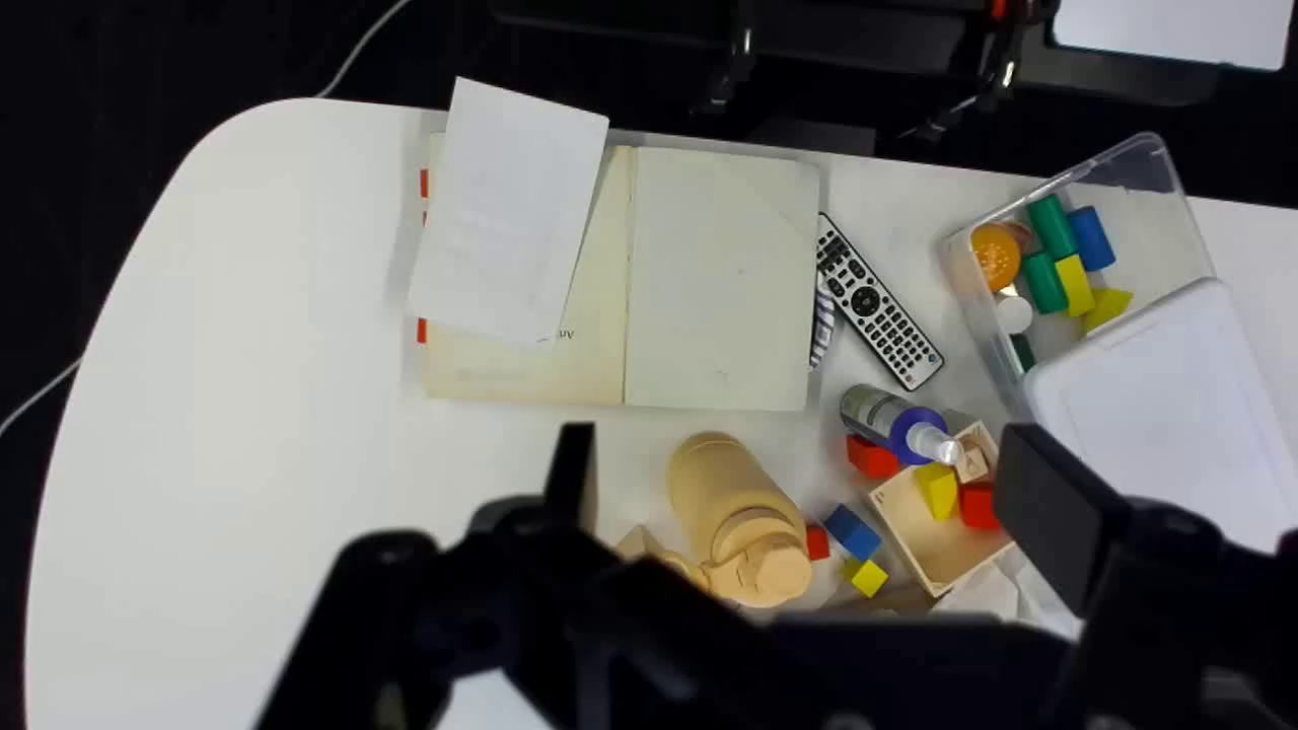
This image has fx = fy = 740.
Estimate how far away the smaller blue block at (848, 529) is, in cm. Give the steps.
Real size ~ 5.7 cm
Edges: (831, 514), (873, 552)
Apparent size = sqrt((873 - 831)**2 + (552 - 514)**2) = 57 px
Depth = focal length * real size / apparent size = 740 * 5.7 / 57 = 74.0 cm
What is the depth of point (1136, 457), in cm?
64.5
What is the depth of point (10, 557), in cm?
143.9
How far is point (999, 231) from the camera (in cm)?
72.7
